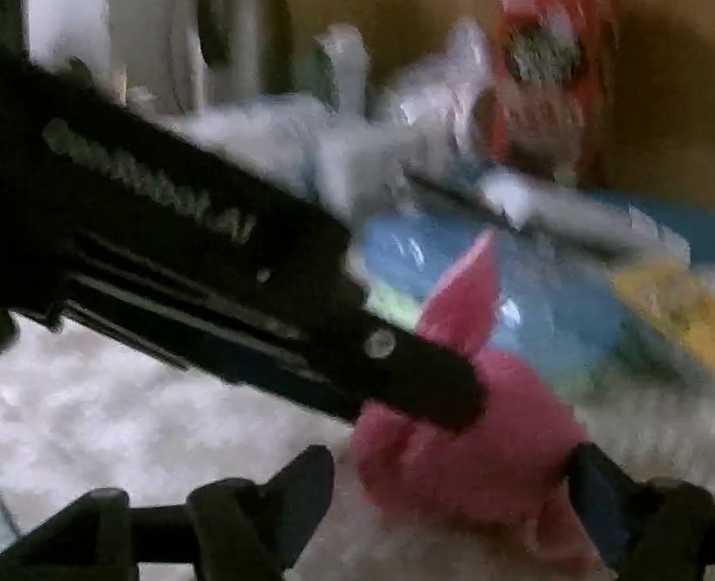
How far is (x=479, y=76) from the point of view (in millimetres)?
507

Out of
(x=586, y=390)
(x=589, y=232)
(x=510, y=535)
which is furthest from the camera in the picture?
(x=589, y=232)

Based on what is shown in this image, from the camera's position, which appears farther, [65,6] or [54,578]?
[65,6]

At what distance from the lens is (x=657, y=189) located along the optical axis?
0.49m

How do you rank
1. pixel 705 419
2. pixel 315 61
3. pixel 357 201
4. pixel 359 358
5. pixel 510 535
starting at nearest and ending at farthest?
pixel 359 358
pixel 510 535
pixel 705 419
pixel 357 201
pixel 315 61

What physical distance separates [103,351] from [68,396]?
37mm

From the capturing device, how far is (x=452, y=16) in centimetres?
56.4

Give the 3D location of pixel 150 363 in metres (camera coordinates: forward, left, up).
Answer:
(0.272, 0.102, -0.034)

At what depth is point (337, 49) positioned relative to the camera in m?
0.54

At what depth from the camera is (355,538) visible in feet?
0.57

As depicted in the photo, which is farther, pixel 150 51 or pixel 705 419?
pixel 150 51

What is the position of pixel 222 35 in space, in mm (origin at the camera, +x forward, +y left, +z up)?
(567, 150, 267)

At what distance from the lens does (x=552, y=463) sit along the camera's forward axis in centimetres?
12.3

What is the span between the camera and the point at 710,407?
0.20 metres

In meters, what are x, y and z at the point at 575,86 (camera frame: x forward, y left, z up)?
(0.409, -0.164, 0.161)

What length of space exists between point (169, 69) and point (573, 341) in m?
0.79

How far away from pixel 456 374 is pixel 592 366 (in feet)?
0.43

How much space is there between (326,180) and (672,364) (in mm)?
226

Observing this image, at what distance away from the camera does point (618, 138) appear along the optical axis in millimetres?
496

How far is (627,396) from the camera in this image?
8.31 inches

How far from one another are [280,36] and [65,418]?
0.50 metres

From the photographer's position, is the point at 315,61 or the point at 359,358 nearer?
the point at 359,358

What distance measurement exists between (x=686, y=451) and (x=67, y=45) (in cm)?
100.4
